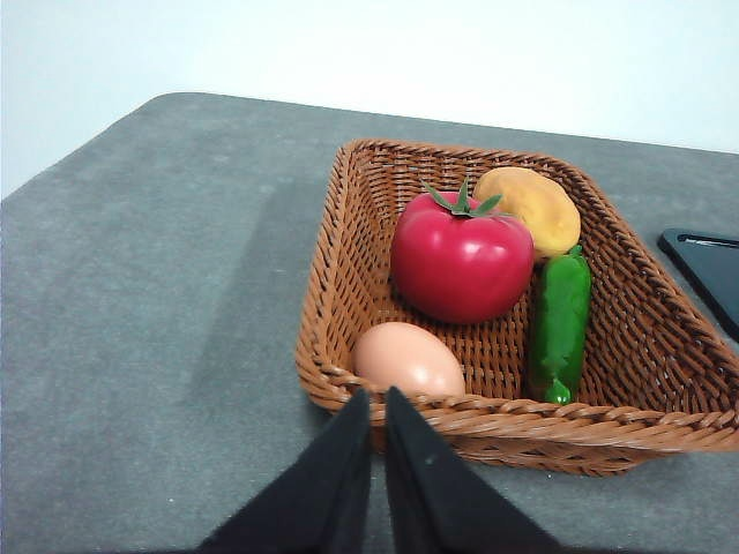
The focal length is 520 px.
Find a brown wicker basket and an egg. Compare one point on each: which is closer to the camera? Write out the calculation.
Brown wicker basket: pixel (335, 261), depth ≈ 27.2 cm
Egg: pixel (408, 359), depth ≈ 23.9 cm
Compare the depths: 23.9 < 27.2
Closer: egg
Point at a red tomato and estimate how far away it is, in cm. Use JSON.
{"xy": [462, 261], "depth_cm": 28.4}
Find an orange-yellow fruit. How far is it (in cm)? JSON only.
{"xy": [531, 208], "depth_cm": 35.6}
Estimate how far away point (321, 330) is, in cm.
22.6
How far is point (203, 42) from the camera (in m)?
0.65
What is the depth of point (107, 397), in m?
0.26
